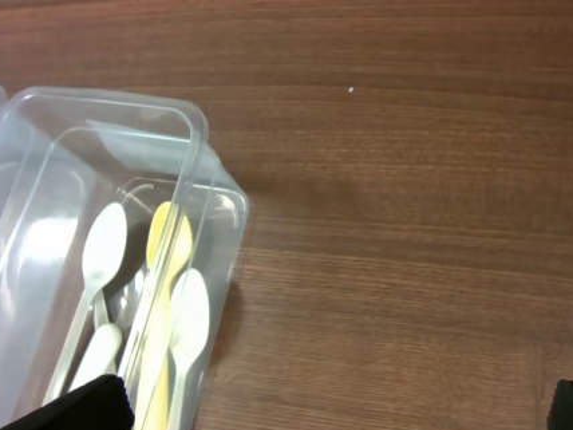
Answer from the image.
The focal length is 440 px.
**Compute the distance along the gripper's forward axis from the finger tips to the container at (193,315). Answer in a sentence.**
The along-axis distance from the fingertips to the container at (193,315) works out to 16.1 centimeters.

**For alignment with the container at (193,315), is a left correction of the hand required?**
Yep.

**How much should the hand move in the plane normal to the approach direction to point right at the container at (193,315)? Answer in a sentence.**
To center the container at (193,315) on the tool axis, the gripper moves 9.4 centimeters left and 8.9 centimeters down.

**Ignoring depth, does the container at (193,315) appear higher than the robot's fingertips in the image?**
Yep.

